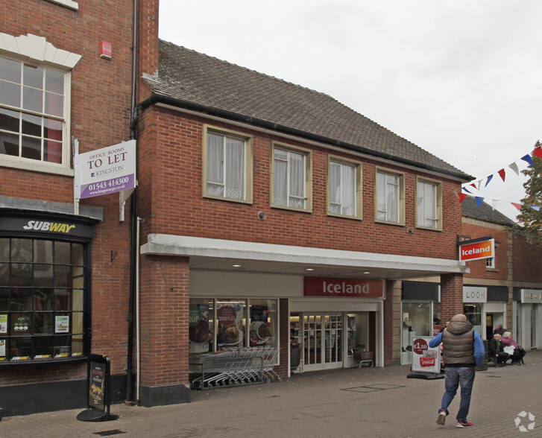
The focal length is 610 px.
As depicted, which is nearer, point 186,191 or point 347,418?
point 347,418

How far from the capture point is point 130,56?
40.7 ft

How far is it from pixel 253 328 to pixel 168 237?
5222 mm

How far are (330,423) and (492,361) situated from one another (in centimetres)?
1214

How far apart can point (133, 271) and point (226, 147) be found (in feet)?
10.6

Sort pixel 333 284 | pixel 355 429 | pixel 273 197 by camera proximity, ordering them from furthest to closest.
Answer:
pixel 333 284 → pixel 273 197 → pixel 355 429

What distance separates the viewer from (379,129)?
19094 millimetres

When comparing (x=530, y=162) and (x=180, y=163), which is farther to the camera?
(x=530, y=162)

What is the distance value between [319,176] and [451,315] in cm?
628

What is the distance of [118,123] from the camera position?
12.0 meters

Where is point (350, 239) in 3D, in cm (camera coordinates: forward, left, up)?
(1501, -198, -51)

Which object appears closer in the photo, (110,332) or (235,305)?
(110,332)

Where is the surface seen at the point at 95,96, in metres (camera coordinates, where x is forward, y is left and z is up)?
(11.71, 3.39, 2.37)

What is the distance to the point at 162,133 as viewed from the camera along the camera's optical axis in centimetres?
1166

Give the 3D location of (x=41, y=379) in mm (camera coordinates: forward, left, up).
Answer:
(10445, 3964, -2774)

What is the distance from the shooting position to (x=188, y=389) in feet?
38.0

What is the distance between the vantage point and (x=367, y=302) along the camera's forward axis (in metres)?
18.8

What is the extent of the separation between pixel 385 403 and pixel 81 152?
7483 millimetres

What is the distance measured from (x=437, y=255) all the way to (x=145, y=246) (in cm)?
929

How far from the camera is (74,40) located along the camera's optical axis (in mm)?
11562

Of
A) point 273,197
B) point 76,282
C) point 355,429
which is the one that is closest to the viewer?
point 355,429

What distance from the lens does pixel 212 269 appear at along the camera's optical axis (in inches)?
573

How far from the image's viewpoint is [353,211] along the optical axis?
1541cm
